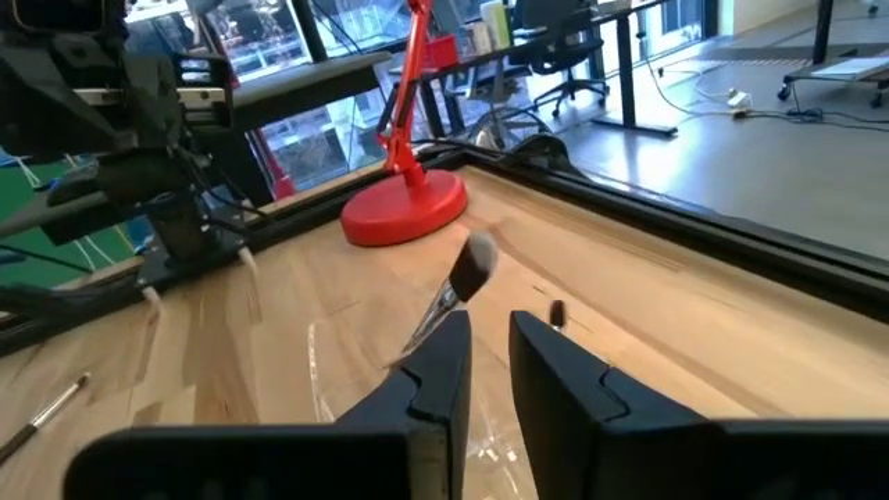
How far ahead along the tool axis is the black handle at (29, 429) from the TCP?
The remaining forward travel before the fingers are even with the black handle at (29, 429) is 17.0 cm.
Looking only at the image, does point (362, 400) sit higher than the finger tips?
No.
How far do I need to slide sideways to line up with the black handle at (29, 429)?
The lateral offset of the black handle at (29, 429) from the gripper fingertips is 32.8 cm to the left.
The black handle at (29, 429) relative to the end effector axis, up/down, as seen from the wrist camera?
The gripper's vertical error to the black handle at (29, 429), expressed in its own frame, is 18.7 cm down.
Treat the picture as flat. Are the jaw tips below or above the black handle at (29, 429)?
The jaw tips appear above the black handle at (29, 429) in the picture.
